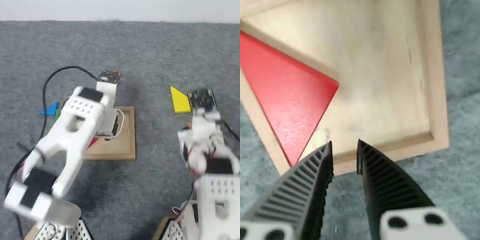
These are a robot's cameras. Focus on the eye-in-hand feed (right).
Along the camera's viewing axis, the spot at pixel column 313, row 169 is 0.102 m out.
The camera depth at the red triangle near column 282, row 100 is 0.132 m.
The estimated depth of the wooden tray near column 432, row 75 from the camera is 0.130 m.
Checking the spot at pixel column 281, row 69 against the spot at pixel column 271, row 161, the farther from the camera turns out to be the spot at pixel column 271, row 161.
